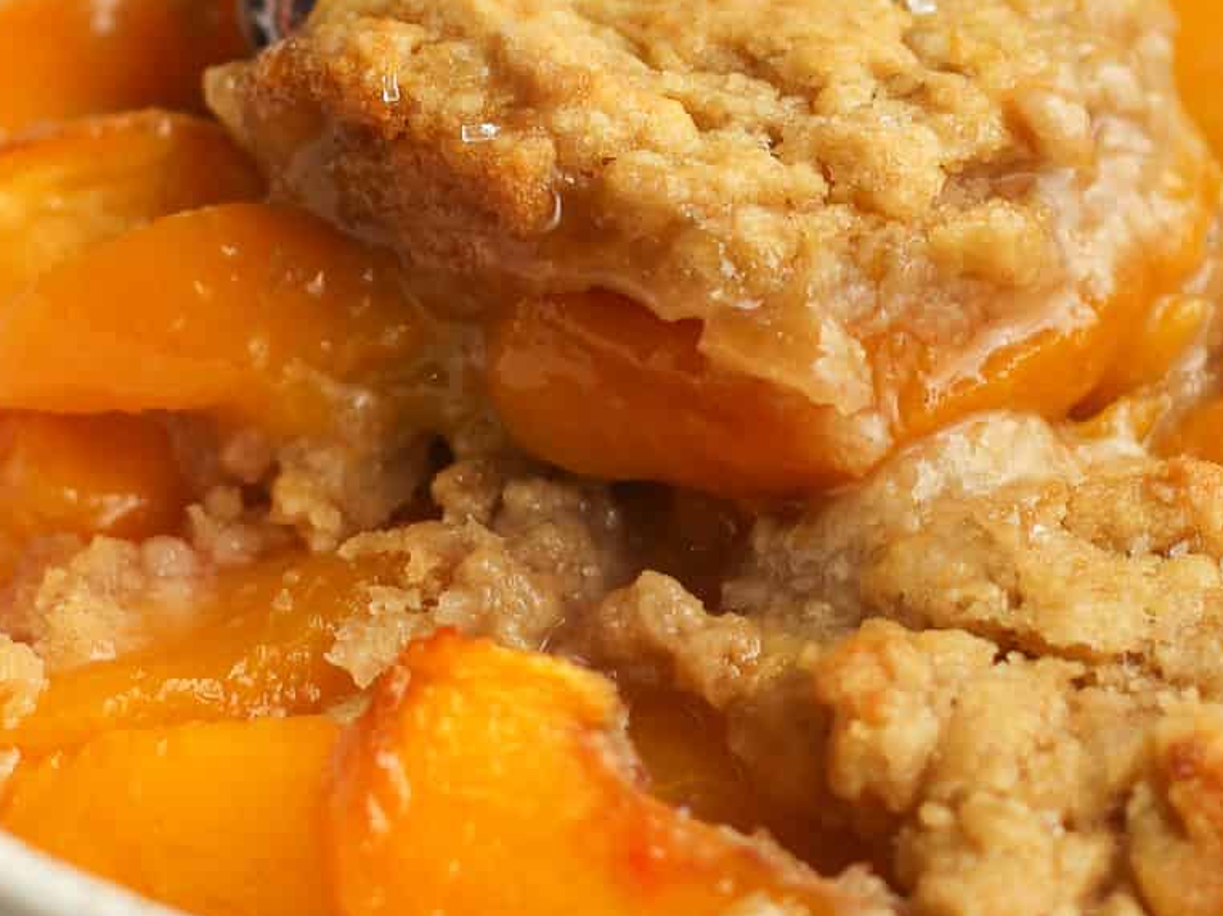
Question: What is the distance between the camera and the peach slice at (780, 433)?
Answer: It's 372 mm away.

